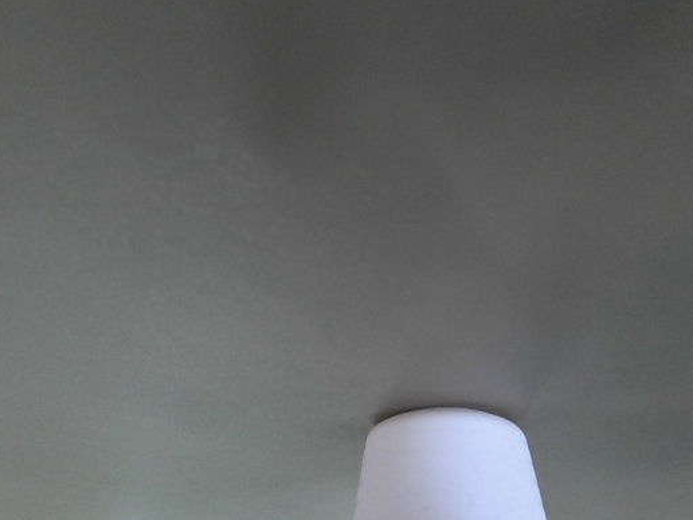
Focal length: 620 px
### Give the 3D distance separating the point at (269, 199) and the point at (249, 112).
2 cm

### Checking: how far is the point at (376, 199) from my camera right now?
11 cm

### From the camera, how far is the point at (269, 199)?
12 cm

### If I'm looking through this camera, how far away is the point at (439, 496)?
18 cm

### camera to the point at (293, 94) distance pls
9 cm

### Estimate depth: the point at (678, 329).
15 cm

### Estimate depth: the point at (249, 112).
10 cm

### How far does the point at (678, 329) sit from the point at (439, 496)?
8 cm

